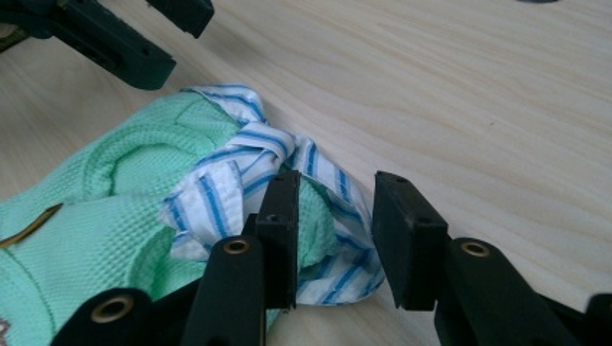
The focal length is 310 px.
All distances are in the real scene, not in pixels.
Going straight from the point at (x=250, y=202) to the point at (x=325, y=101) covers 10 centimeters.
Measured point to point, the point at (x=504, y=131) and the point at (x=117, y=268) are 19 centimeters apart.
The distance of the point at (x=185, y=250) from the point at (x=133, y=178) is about 9 centimeters.
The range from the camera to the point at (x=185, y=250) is 10 centimeters.
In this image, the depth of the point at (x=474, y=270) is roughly 6 centimeters.
